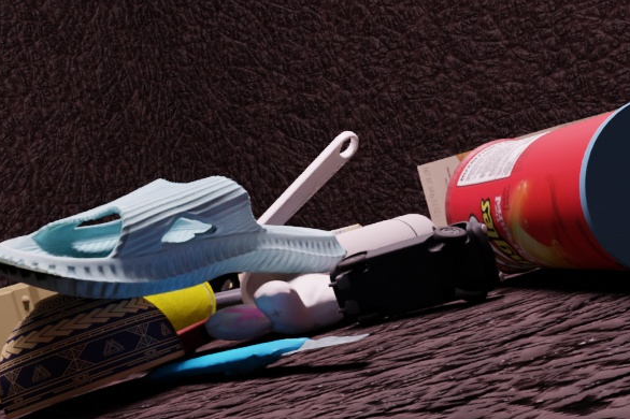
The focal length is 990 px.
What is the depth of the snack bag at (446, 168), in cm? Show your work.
Edge pixels: (438, 225), (567, 124)
True span parallel to the image plane ≈ 15.9 cm
Span in the image = √((567 − 438)² + (225 − 124)²) = 164 px
Distance = focal length × true span / span in the image = 990 × 15.9 / 164 = 96.0 cm
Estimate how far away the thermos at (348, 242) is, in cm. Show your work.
Edge pixels: (240, 287), (425, 216)
True span parallel to the image plane ≈ 16.8 cm
Span in the image = √((425 − 240)² + (287 − 216)²) = 198 px
Distance = focal length × true span / span in the image = 990 × 16.8 / 198 = 84.0 cm
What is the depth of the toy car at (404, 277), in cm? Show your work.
Edge pixels: (336, 300), (495, 255)
True span parallel to the image plane ≈ 9.7 cm
Span in the image = √((495 − 336)² + (300 − 255)²) = 165 px
Distance = focal length × true span / span in the image = 990 × 9.7 / 165 = 58.2 cm
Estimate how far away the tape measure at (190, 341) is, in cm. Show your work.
Edge pixels: (173, 355), (212, 339)
True span parallel to the image plane ≈ 3.0 cm
Span in the image = √((212 − 173)² + (355 − 339)²) = 42 px
Distance = focal length × true span / span in the image = 990 × 3.0 / 42 = 70.7 cm
